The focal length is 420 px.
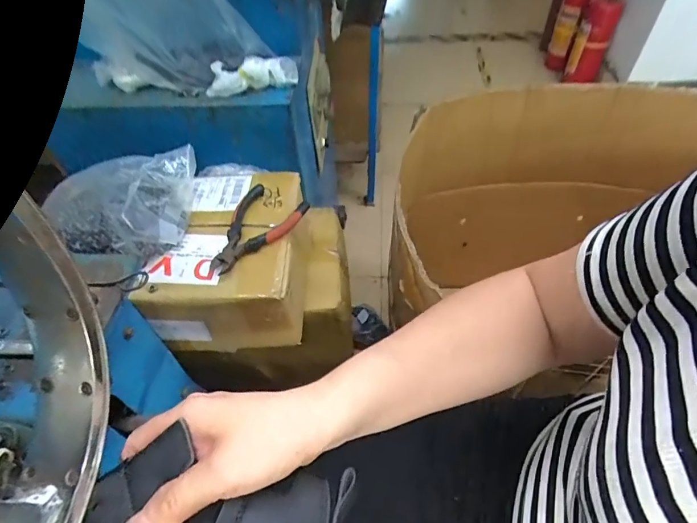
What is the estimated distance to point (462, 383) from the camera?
12.01 inches

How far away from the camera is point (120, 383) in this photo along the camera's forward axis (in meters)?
0.445

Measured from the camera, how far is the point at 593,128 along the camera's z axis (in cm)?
104.3

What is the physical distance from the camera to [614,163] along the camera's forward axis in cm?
117.6

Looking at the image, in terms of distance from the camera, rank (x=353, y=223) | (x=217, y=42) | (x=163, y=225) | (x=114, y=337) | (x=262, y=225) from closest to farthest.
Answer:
(x=114, y=337) → (x=163, y=225) → (x=262, y=225) → (x=217, y=42) → (x=353, y=223)

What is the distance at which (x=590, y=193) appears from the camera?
42.40 inches

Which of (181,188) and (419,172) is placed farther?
(419,172)

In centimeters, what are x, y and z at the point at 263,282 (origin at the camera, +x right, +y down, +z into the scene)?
(-10.2, 2.6, 51.3)

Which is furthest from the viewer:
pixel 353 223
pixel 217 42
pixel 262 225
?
pixel 353 223

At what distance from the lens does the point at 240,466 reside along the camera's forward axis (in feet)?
0.741

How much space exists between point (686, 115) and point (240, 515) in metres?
1.392

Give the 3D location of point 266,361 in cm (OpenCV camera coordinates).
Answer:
(-14.6, 17.7, 75.3)

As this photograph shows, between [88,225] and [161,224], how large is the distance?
86 mm

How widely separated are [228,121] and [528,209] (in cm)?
78.4

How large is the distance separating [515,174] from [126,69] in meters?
0.941

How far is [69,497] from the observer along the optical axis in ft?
0.628

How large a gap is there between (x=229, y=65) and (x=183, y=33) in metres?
0.076

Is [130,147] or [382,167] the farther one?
[382,167]

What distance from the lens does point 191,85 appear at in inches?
25.63

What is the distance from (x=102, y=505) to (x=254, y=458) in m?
0.086

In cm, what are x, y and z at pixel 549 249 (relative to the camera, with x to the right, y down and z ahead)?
(57.4, -3.3, 121.0)

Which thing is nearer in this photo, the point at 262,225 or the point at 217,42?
the point at 262,225

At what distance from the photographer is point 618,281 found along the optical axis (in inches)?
10.27
